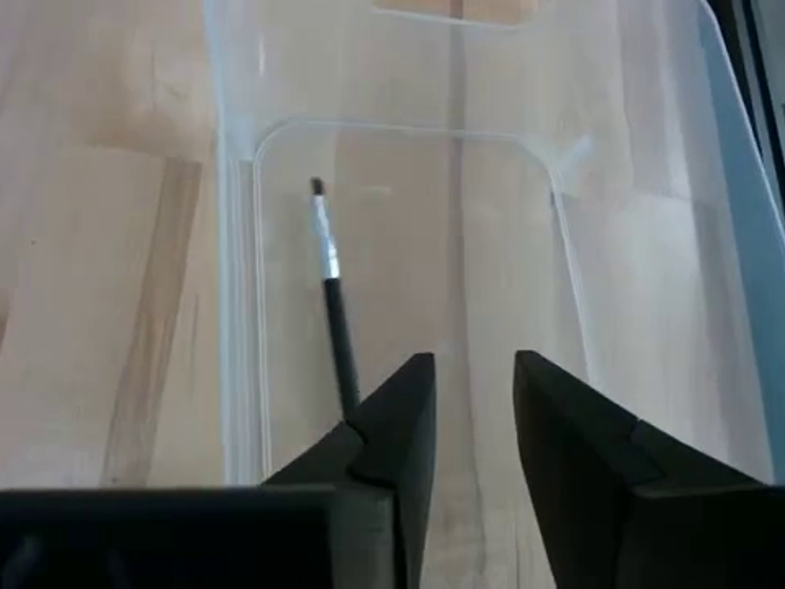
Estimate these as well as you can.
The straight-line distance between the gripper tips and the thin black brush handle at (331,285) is 88 mm.
